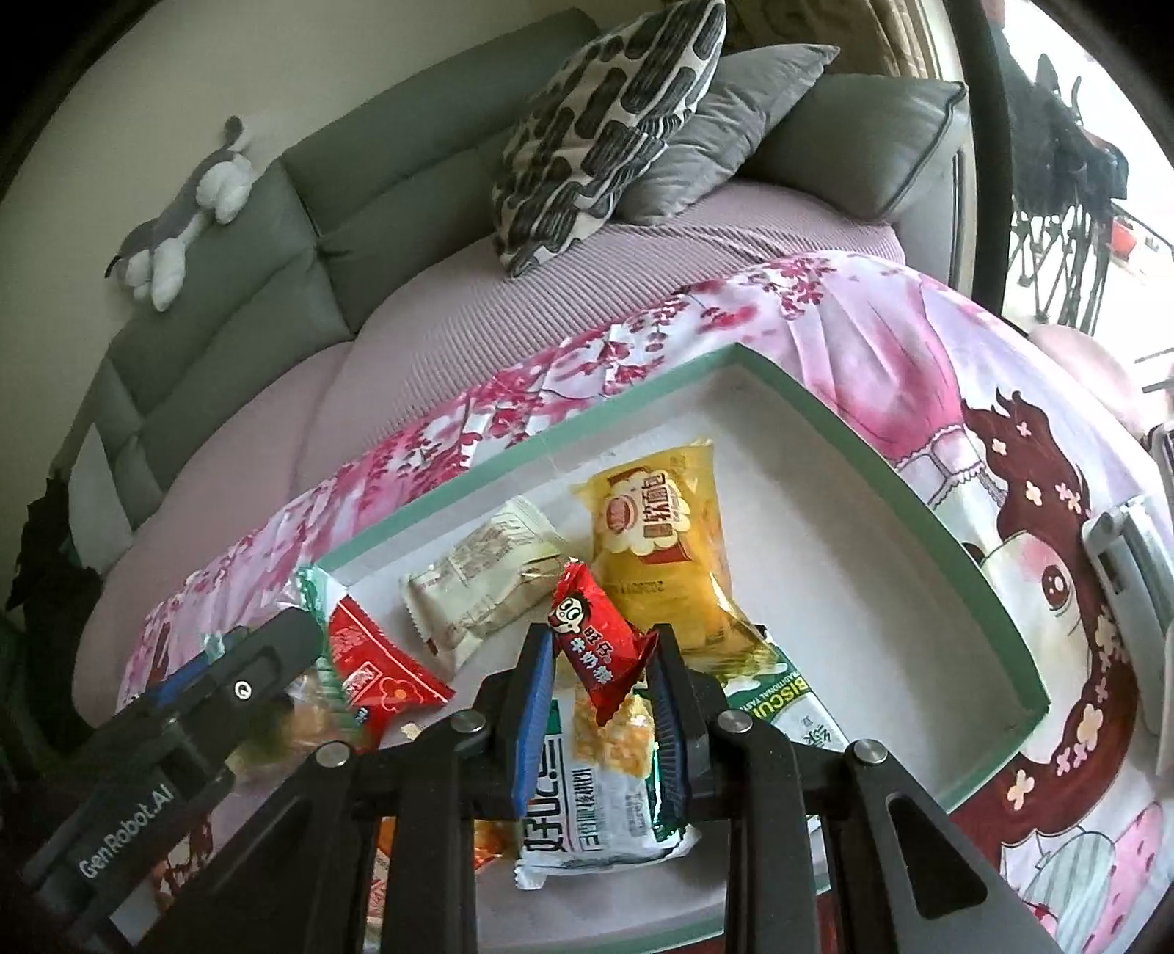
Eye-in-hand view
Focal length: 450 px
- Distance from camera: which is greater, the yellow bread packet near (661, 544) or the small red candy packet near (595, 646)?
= yellow bread packet
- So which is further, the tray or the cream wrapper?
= cream wrapper
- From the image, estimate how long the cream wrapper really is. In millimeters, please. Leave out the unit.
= 84
